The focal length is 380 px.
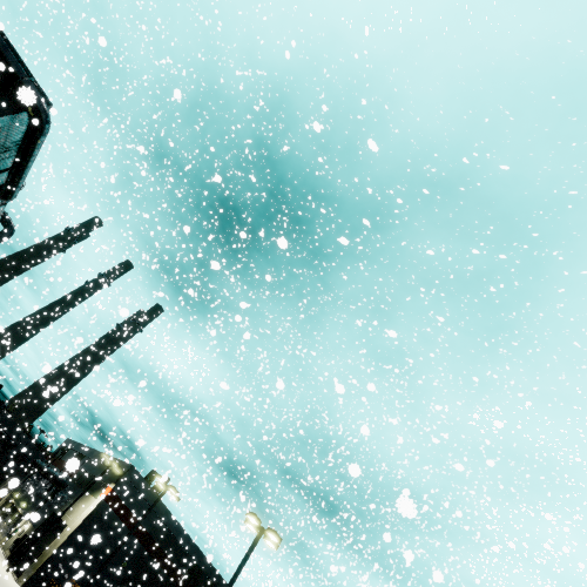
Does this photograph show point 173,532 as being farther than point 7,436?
No

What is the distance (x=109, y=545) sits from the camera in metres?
34.9

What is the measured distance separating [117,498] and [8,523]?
16.1 m

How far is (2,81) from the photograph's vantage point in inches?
669

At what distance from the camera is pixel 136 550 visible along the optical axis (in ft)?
120

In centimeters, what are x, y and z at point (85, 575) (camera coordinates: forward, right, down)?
(3331, -1800, 2374)

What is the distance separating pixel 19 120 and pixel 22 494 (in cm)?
4607

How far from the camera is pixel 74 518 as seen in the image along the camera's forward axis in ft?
114

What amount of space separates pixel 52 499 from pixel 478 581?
41996mm

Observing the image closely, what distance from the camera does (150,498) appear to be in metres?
37.8

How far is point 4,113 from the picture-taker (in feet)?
54.8

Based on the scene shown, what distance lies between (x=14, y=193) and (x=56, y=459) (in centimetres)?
3929

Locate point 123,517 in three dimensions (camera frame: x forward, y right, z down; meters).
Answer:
(36.08, -16.04, 20.46)

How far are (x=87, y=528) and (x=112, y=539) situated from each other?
2736 millimetres

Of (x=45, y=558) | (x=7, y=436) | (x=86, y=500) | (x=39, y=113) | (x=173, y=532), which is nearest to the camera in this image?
(x=39, y=113)

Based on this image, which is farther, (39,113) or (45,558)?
(45,558)

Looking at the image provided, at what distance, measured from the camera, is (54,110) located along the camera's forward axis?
528cm

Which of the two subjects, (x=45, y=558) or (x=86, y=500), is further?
(x=86, y=500)

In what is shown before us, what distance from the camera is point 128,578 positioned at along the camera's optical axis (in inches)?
1407

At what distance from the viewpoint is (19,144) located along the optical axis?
1954 centimetres

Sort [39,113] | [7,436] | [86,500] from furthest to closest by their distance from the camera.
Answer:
[7,436] > [86,500] > [39,113]

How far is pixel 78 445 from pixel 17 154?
4124 centimetres

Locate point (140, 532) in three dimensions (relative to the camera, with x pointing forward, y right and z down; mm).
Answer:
(36973, -14775, 22265)
